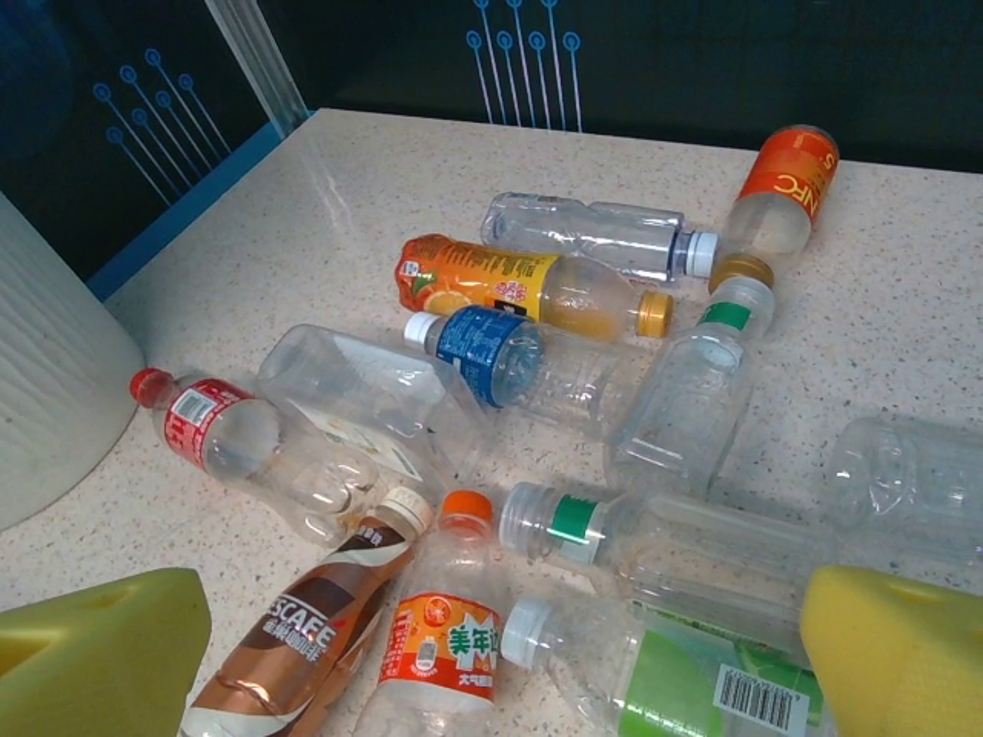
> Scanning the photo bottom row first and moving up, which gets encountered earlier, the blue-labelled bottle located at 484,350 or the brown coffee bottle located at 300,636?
the brown coffee bottle
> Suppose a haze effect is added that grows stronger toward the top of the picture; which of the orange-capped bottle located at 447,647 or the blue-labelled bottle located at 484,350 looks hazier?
the blue-labelled bottle
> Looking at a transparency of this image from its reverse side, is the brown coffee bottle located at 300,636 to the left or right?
right
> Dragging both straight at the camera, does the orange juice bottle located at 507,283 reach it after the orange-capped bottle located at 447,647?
yes
